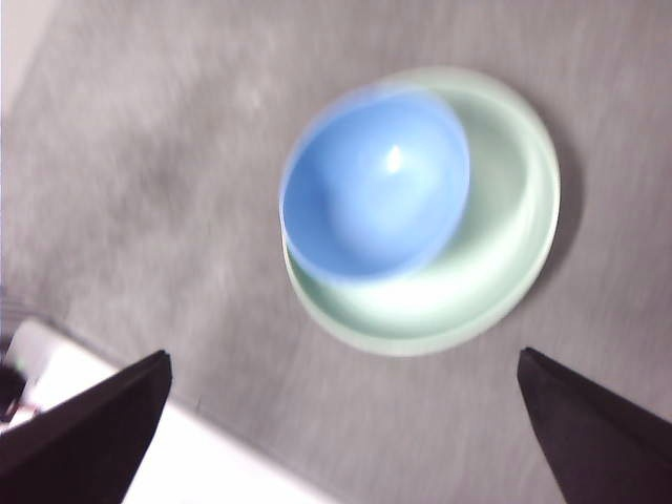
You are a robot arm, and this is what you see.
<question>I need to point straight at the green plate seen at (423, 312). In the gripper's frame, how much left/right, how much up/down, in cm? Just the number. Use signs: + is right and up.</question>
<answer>+5.4, -8.6</answer>
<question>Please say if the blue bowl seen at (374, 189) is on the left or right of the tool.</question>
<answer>right</answer>
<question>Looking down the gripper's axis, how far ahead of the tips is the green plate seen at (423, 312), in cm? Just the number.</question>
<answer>18.4</answer>
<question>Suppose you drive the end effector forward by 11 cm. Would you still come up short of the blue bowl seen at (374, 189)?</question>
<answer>Yes.</answer>
